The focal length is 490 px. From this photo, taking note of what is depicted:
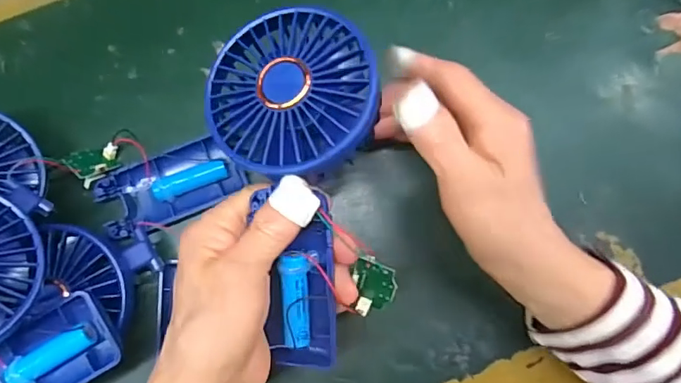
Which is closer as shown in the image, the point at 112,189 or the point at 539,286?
the point at 539,286

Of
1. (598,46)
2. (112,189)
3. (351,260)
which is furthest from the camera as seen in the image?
(598,46)

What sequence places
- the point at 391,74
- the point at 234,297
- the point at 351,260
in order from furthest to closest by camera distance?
the point at 391,74 > the point at 351,260 > the point at 234,297

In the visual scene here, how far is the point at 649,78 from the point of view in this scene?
1.150ft

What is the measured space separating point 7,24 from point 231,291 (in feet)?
0.887

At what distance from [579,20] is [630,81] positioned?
2.14 inches

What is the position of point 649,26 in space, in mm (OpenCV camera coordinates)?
(209, -112, 352)

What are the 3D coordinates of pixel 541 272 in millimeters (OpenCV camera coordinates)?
(96, 39, 245)

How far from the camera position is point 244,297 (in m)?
0.217

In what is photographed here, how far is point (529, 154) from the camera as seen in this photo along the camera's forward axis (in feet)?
0.780

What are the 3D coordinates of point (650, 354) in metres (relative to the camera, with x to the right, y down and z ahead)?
(0.145, 0.077, 0.243)

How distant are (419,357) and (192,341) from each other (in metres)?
0.163

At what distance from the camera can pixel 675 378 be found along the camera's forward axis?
245 mm

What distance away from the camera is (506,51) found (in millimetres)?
343

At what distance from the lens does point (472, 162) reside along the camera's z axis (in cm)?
23.0

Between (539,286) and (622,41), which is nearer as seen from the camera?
(539,286)

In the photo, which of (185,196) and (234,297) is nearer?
(234,297)

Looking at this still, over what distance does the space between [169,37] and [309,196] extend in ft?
0.615

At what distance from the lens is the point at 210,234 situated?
0.230 m

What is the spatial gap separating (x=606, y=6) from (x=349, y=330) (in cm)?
27.5

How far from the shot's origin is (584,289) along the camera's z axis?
0.795 ft

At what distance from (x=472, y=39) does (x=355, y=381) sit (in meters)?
0.240

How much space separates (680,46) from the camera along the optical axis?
35.8 cm
